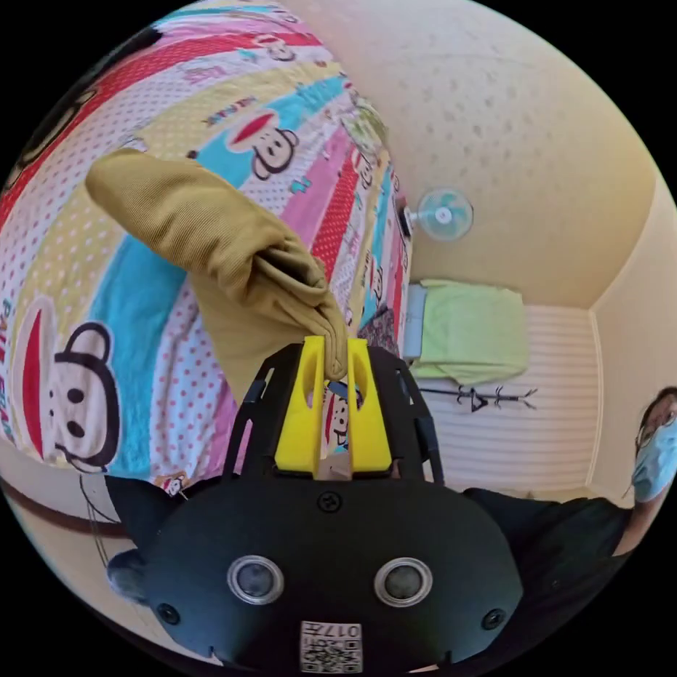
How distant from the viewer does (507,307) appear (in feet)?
4.985

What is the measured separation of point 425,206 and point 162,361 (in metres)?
1.291

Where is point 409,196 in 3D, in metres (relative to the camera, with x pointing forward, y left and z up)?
(1.059, -0.438, 0.888)

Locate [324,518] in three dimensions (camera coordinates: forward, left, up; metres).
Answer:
(0.041, 0.004, -0.047)

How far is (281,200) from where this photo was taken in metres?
0.329

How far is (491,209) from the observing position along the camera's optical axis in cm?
92.2

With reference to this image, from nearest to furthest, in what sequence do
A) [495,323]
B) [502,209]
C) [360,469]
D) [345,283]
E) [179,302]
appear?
[360,469], [179,302], [345,283], [502,209], [495,323]

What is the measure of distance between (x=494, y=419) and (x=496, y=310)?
3.458 feet

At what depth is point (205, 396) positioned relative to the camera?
231mm

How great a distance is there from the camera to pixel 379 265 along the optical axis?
75.0 centimetres

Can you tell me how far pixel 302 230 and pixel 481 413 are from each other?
2148mm

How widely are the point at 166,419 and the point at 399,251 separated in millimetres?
1097

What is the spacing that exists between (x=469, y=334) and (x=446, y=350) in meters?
0.265

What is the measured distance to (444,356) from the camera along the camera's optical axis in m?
1.616

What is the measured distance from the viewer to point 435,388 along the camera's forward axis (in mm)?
1845

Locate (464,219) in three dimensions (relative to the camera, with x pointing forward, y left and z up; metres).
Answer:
(0.871, -0.675, 0.640)

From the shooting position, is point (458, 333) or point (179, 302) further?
point (458, 333)

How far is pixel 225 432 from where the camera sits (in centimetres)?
24.6

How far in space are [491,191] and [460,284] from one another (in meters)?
1.008

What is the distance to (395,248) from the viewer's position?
92.0 cm

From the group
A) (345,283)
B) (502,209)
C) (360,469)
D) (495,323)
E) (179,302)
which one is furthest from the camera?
(495,323)

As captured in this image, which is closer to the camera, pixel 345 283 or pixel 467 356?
pixel 345 283

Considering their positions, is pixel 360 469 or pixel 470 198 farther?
pixel 470 198
